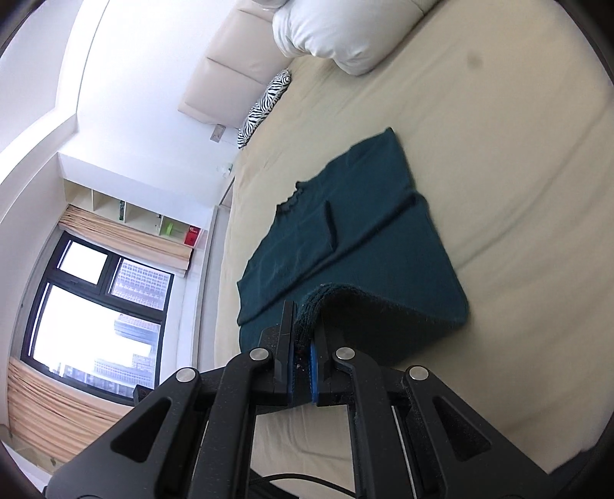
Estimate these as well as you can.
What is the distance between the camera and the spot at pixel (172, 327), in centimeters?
238.1cm
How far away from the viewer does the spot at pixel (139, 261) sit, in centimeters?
243.6cm
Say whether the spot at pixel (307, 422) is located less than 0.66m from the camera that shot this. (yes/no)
Yes
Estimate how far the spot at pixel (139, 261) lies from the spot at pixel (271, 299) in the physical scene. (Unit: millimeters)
2746mm
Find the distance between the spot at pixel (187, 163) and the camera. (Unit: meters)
2.044m
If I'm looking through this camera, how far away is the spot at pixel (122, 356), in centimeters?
191.8cm
